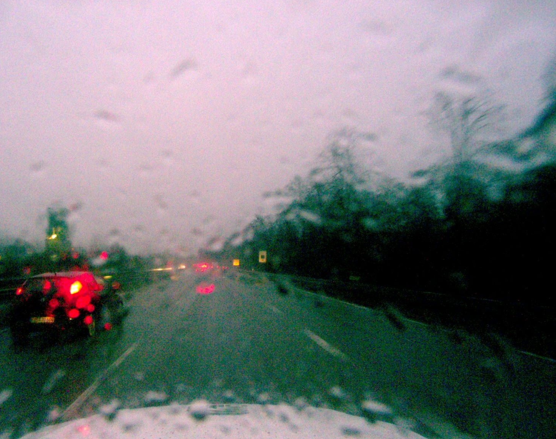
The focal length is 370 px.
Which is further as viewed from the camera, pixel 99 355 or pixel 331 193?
pixel 331 193

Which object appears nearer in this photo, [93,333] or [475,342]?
[93,333]

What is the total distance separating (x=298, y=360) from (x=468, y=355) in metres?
2.95

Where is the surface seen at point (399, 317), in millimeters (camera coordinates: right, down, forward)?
(3578, 2915, 11624)

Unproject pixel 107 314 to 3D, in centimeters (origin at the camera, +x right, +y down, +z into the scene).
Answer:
(-422, 229, 846)

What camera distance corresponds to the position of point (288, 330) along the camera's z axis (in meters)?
8.43

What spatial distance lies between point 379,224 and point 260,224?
31460mm

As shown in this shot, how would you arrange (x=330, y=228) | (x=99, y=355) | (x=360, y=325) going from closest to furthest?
(x=99, y=355) → (x=360, y=325) → (x=330, y=228)

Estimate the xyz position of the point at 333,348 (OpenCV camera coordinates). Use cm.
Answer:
(100, 233, 681)

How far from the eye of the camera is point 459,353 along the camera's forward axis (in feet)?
22.3

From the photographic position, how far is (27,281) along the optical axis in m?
5.55

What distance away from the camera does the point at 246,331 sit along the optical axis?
8.34 meters

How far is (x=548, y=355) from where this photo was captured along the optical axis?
22.9 ft

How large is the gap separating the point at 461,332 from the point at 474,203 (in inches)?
320

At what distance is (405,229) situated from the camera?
70.9 ft

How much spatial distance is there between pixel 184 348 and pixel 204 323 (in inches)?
117

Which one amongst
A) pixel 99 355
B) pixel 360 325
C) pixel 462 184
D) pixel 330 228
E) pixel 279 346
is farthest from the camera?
pixel 462 184

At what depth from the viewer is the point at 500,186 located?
2283 cm

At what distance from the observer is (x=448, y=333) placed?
30.0 ft

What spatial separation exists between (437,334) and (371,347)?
7.71 ft

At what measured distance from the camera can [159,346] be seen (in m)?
6.48

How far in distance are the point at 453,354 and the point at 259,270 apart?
55.7m

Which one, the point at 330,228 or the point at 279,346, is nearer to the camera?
the point at 279,346
